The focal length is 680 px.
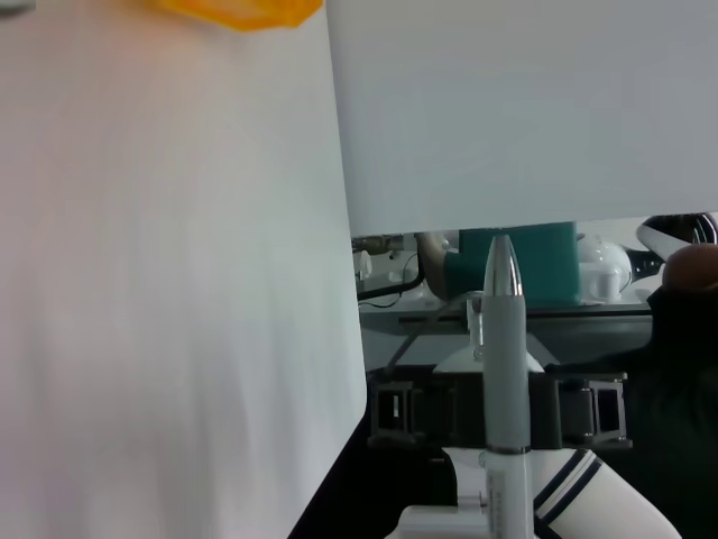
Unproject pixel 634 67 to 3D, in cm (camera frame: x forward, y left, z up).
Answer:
(68.7, -28.2, 20.3)

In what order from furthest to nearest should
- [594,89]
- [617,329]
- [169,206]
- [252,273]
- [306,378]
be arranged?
[617,329] > [594,89] > [306,378] > [252,273] > [169,206]

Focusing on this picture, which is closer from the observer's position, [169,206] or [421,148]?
[169,206]

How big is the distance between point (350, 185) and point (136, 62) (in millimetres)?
429

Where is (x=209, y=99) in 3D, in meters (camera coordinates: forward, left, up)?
(0.466, 0.096, 0.117)

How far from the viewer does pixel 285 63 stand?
2.003 feet

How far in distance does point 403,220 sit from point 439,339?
1.322m

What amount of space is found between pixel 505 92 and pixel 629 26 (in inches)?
5.18

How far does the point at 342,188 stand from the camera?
2.487ft

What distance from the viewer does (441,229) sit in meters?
0.778

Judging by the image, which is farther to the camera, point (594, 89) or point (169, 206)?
point (594, 89)

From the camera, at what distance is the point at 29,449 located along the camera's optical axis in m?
0.292

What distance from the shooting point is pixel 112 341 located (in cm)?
35.0

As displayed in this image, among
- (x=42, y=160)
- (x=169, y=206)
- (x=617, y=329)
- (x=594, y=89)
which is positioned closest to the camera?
(x=42, y=160)

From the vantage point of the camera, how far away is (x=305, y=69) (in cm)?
66.0

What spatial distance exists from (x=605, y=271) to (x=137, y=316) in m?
1.707

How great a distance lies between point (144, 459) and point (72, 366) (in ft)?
0.259

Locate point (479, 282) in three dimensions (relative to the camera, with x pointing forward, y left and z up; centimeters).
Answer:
(135.9, -25.5, -2.0)

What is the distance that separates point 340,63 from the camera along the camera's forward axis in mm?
767

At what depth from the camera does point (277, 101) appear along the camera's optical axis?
58.7 cm

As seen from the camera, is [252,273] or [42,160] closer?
[42,160]

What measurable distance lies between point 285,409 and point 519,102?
40.6cm

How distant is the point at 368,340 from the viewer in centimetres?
209.4
